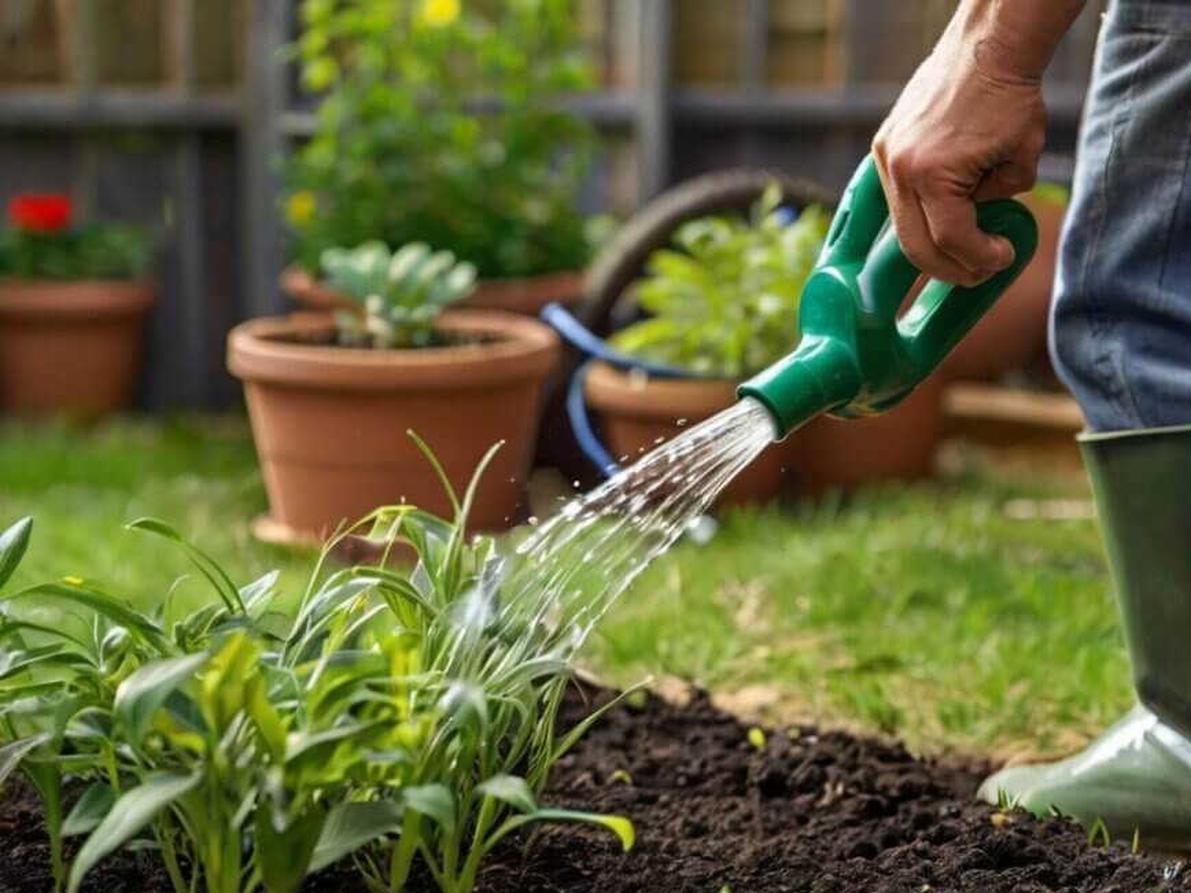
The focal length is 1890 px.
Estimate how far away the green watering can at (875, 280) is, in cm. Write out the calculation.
Endpoints: (738, 396), (1033, 216)
Physical span ≈ 29.3 cm
Apparent span = √((1033 − 738)² + (396 − 216)²) = 346 px
Distance from the camera = focal length × physical span / apparent span = 1890 × 29.3 / 346 = 160.0 cm
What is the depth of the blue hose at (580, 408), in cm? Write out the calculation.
Endpoints: (550, 303), (607, 477)
Physical span ≈ 33.1 cm
Apparent span = √((607 − 550)² + (477 − 303)²) = 183 px
Distance from the camera = focal length × physical span / apparent span = 1890 × 33.1 / 183 = 341.9 cm
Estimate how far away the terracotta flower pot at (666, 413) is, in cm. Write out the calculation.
Endpoints: (585, 378), (785, 465)
Physical span ≈ 38.5 cm
Apparent span = √((785 − 585)² + (465 − 378)²) = 218 px
Distance from the camera = focal length × physical span / apparent span = 1890 × 38.5 / 218 = 333.8 cm
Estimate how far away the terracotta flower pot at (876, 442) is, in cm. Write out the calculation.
Endpoints: (790, 468), (943, 413)
Physical span ≈ 29.9 cm
Apparent span = √((943 − 790)² + (468 − 413)²) = 163 px
Distance from the camera = focal length × physical span / apparent span = 1890 × 29.9 / 163 = 346.7 cm
